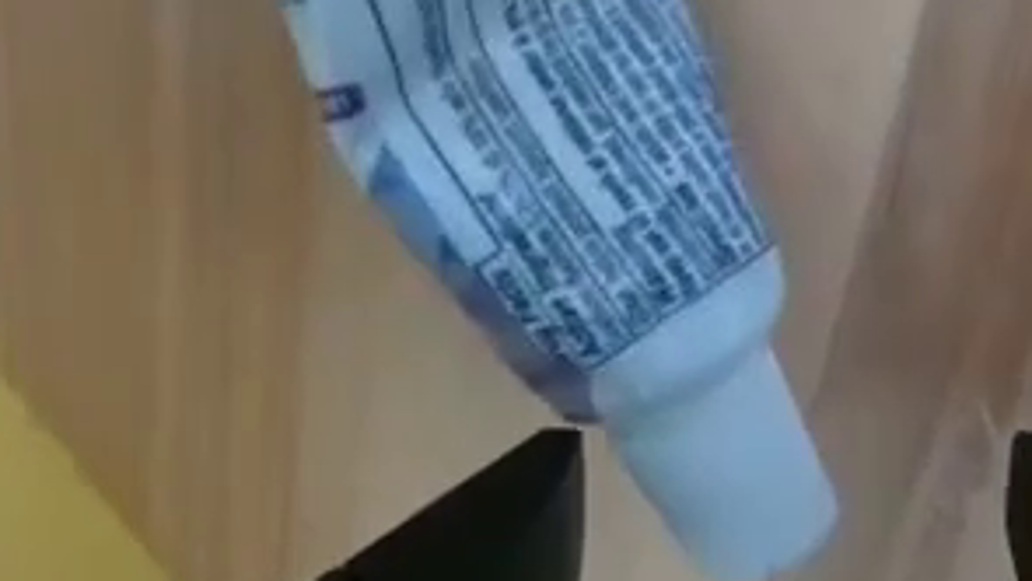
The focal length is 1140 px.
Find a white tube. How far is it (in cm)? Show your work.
Location: (505, 64)
Opposite edges: (353, 169), (692, 28)
Size in pixels = sqrt((692 - 353)^2 + (169 - 28)^2) = 367 px
Actual size ≈ 3.0 cm
Distance = focal length * actual size / size in pixels = 1140 * 3.0 / 367 = 9.3 cm
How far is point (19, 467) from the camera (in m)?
0.127
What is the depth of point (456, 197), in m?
0.090
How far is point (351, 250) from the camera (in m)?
0.119
